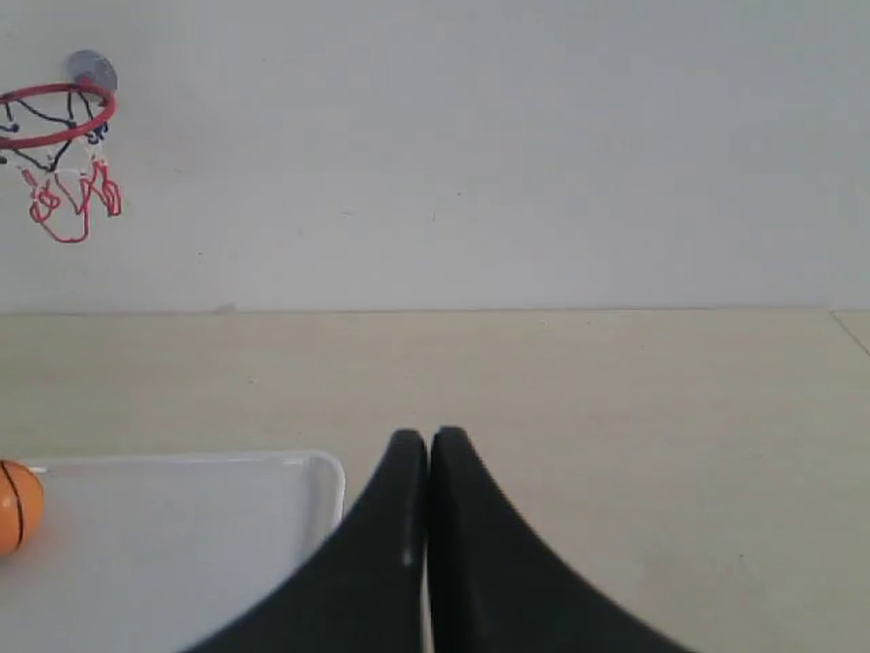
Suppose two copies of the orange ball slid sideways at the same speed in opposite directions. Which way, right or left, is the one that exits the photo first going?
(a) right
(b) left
b
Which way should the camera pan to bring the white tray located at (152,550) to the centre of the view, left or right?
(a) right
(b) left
b
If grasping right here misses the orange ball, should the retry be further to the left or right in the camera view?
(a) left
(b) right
a
